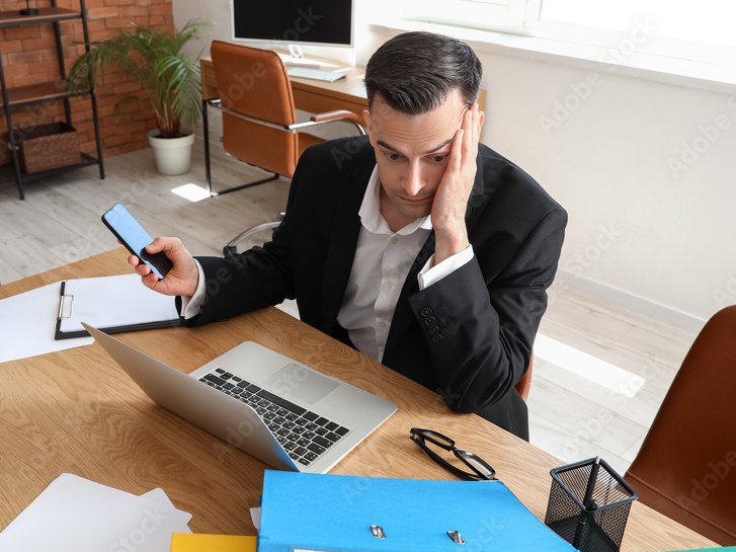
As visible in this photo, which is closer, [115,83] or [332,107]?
[332,107]

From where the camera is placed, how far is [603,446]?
2303 millimetres

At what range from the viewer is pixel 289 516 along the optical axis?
0.76 m

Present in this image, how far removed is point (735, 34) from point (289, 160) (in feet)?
6.18

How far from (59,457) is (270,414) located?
0.32 m

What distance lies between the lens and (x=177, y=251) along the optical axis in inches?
49.9

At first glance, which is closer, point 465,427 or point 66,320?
point 465,427

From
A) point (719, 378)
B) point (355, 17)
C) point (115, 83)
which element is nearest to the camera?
point (719, 378)

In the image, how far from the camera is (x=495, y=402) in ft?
4.01

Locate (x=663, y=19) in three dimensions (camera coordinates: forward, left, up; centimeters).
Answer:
(295, -121, 105)

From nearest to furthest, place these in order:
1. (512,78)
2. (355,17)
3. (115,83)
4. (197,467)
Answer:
(197,467)
(512,78)
(355,17)
(115,83)

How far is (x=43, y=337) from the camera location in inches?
50.4

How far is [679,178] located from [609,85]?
46 centimetres

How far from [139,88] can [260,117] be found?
1.90 meters

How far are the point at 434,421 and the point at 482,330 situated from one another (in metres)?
0.17

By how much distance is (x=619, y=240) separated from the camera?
3091 mm

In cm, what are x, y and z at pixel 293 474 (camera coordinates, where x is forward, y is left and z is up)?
(87, 9, -25)

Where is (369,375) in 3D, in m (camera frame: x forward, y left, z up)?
(1.23, 0.00, -0.17)

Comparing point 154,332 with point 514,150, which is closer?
point 154,332

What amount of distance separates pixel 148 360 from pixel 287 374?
1.03 ft

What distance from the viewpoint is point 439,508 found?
0.82 m

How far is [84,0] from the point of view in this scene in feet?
13.7

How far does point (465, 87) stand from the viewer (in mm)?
1187
